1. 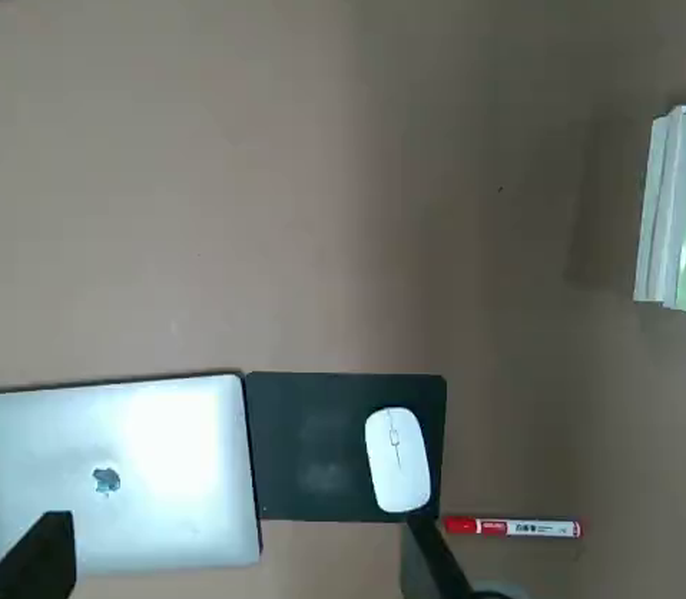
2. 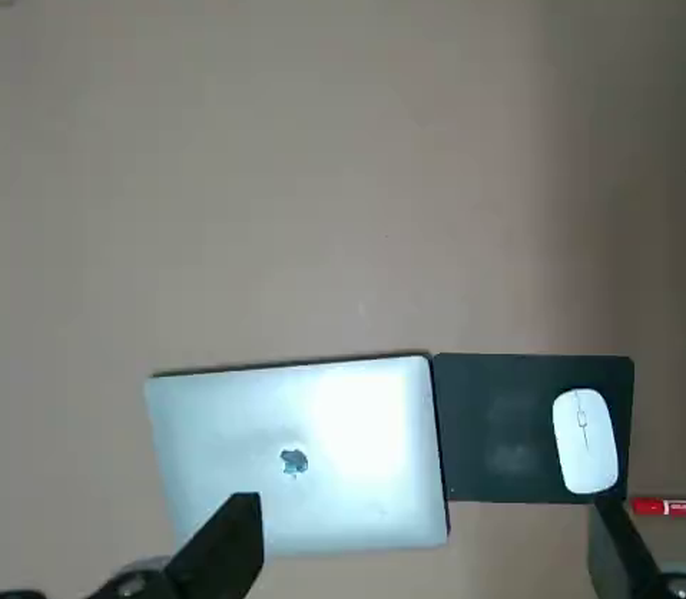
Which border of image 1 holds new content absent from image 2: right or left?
right
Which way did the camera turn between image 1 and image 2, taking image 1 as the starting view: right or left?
left
